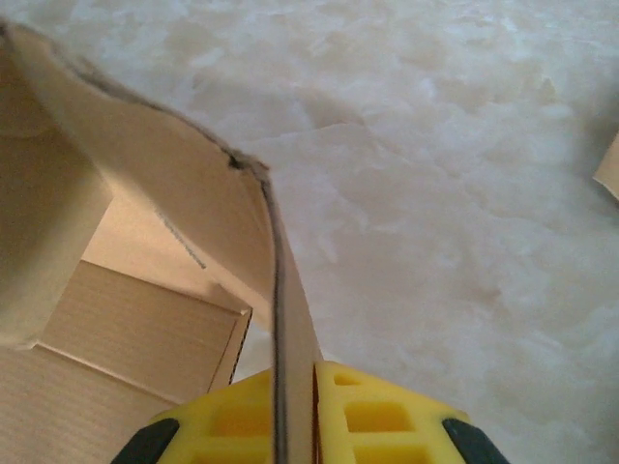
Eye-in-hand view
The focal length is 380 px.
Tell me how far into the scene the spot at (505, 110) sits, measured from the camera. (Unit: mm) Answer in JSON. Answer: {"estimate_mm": 238}
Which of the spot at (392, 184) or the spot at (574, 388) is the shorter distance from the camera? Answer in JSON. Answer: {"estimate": "spot at (574, 388)"}
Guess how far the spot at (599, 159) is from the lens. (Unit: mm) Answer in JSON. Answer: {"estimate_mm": 219}
